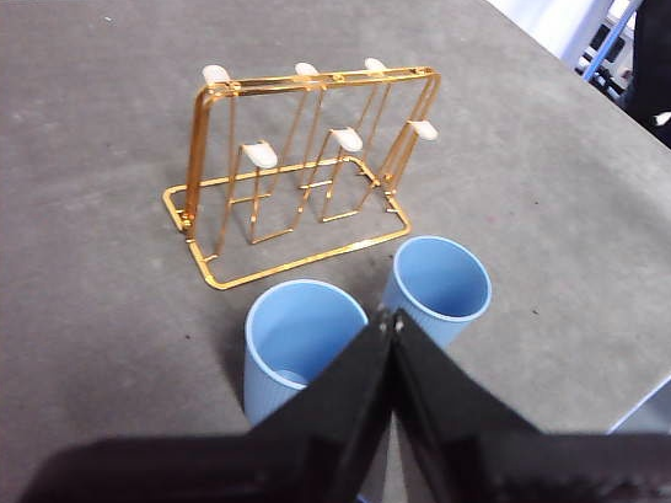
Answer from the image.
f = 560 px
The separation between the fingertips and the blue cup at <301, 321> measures 294 millimetres.
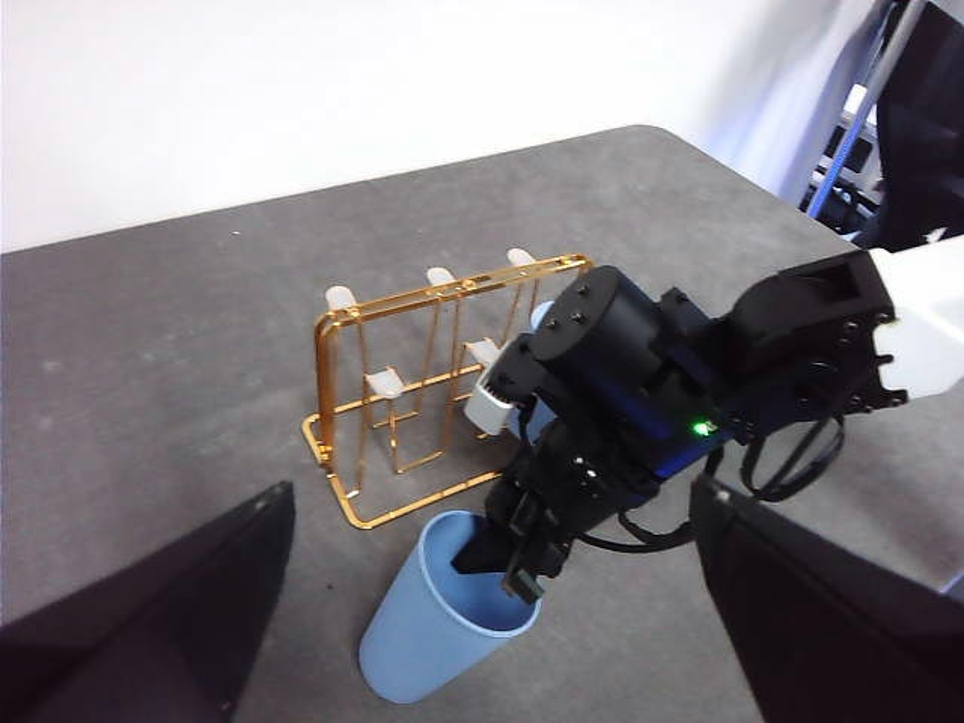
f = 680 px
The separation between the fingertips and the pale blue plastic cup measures 252 millimetres.
